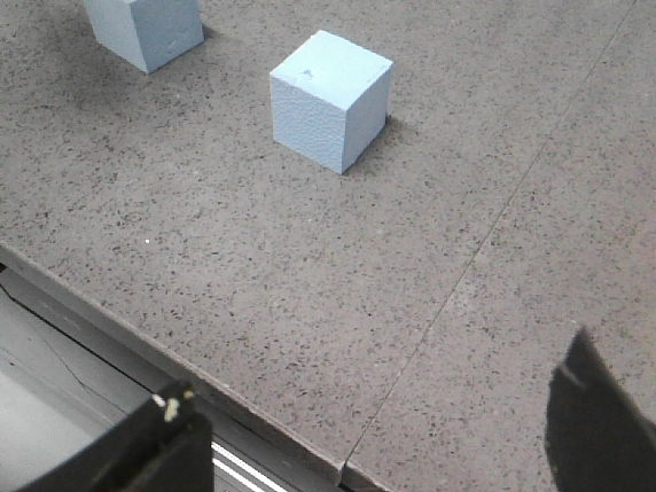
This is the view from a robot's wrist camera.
### Need depth of the blue block seen at (329, 91) from the camera. I need it in cm. Roughly is fine. Answer in JSON.
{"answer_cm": 36}

### the blue block seen at (329, 91), width
I need it in cm. Roughly is fine. Answer in JSON.
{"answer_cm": 9}

